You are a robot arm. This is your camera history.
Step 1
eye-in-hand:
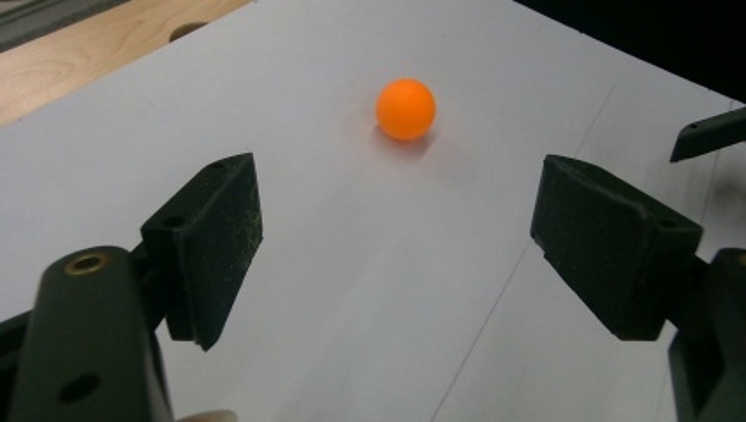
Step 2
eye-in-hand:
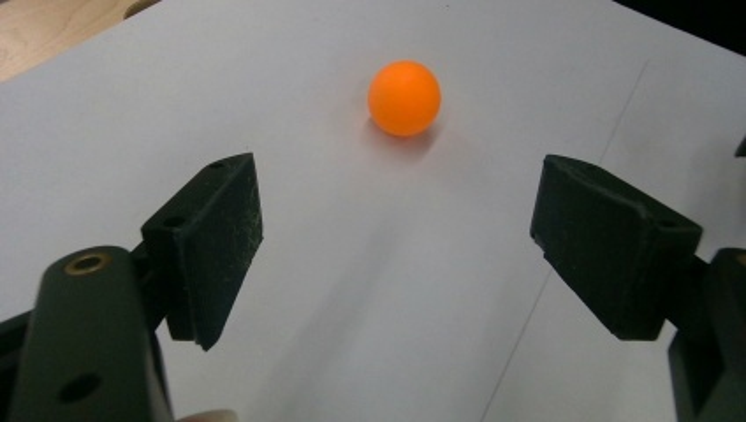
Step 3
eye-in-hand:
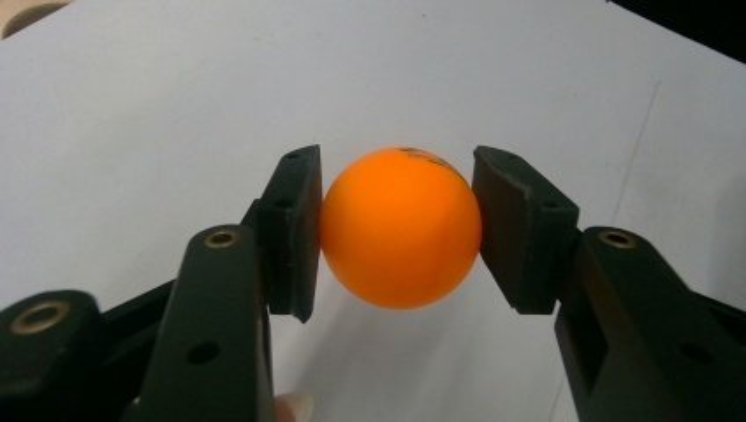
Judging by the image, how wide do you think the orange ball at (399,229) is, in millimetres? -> 39 mm, roughly.
